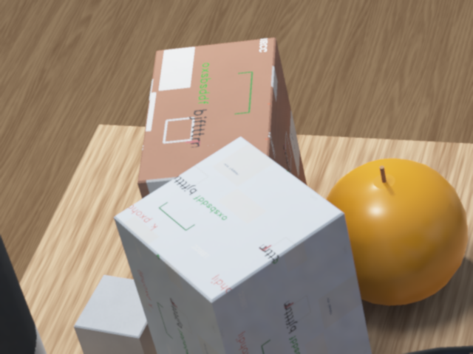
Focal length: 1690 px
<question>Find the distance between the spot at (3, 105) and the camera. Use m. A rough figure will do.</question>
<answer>2.2 meters.</answer>
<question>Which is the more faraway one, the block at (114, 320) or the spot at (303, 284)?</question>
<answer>The block at (114, 320).</answer>
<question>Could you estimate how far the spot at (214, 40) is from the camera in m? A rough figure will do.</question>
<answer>2.3 meters.</answer>
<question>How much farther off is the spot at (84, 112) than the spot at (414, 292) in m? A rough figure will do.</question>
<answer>1.3 meters.</answer>
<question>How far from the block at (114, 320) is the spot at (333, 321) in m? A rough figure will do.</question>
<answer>0.2 meters.</answer>
